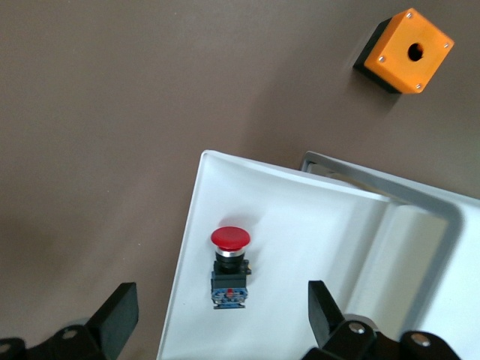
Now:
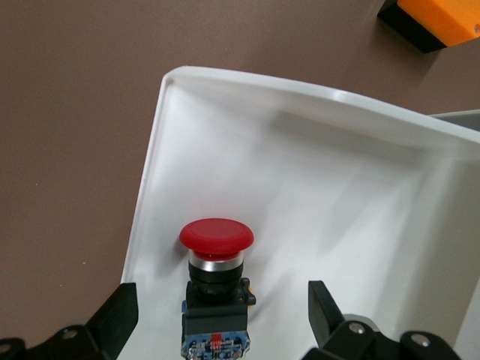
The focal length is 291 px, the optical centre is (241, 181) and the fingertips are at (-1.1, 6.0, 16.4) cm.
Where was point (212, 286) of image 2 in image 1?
[227, 264]
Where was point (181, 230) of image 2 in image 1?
[211, 234]
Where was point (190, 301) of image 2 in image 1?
[215, 271]
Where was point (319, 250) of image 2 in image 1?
[291, 245]
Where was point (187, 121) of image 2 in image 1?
[216, 174]
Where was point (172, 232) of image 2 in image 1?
[206, 234]
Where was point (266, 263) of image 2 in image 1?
[259, 251]
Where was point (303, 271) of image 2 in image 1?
[281, 255]
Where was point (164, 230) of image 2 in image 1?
[202, 233]
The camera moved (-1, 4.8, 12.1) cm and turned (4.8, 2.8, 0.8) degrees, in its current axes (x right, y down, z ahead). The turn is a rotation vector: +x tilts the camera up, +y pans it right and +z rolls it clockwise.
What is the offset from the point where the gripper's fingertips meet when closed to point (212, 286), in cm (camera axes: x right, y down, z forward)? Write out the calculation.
Same point in image 1: (227, 264)
Lens distortion: small
With the camera's turn undone = (227, 264) rotated by (-4.8, -2.8, -0.8) degrees = (213, 292)
Shift in y = 292 − 286 = 6 px, too small to triangulate
Estimated depth ≈ 14.8 cm
Right of the camera = (x − centre x) × depth ÷ focal length = (212 − 241) × 14.8 ÷ 291 = -1.5 cm
Down from the camera = (y − centre y) × depth ÷ focal length = (286 − 181) × 14.8 ÷ 291 = 5.3 cm
Offset = (right, down, depth) − fingertips = (-1.5, 5.3, 14.8) − (-1.1, 6.0, 16.4) = (-0.4, -0.7, -1.6) cm
Would the fingertips close on that exact spot? yes
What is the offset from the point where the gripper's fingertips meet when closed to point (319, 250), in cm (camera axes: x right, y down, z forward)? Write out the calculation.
Same point in image 1: (291, 245)
Lens distortion: small
With the camera's turn undone = (291, 245) rotated by (-4.8, -2.8, -0.8) degrees = (278, 270)
Shift in x = 278 − 319 = -41 px
Pixels from centre = 278 − 241 = 37 px
Depth = (focal length × move right − pixels from centre × move ahead) ÷ shift = (291 × (-1) − 37 × 12.1) ÷ (-41) = (-291 − 447.7) ÷ (-41) = -738.7 ÷ (-41) = 18.0 cm
Right of the camera = (x − centre x) × depth ÷ focal length = (319 − 241) × 18.0 ÷ 291 = 4.8 cm
Down from the camera = (y − centre y) × depth ÷ focal length = (250 − 181) × 18.0 ÷ 291 = 4.3 cm
Offset = (right, down, depth) − fingertips = (4.8, 4.3, 18.0) − (-1.1, 6.0, 16.4) = (5.9, -1.7, 1.6) cm
Would the fingertips close on that exact spot? no
